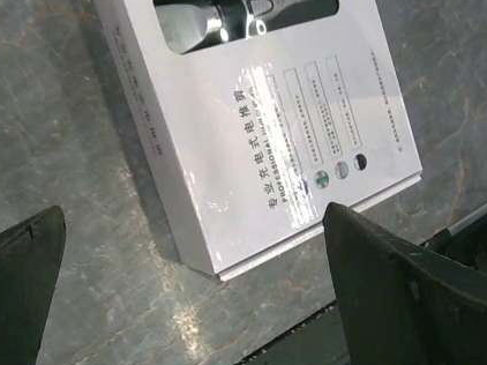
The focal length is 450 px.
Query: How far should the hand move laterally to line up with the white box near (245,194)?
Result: right by 0.033 meters
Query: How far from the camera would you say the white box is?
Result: 0.307 meters
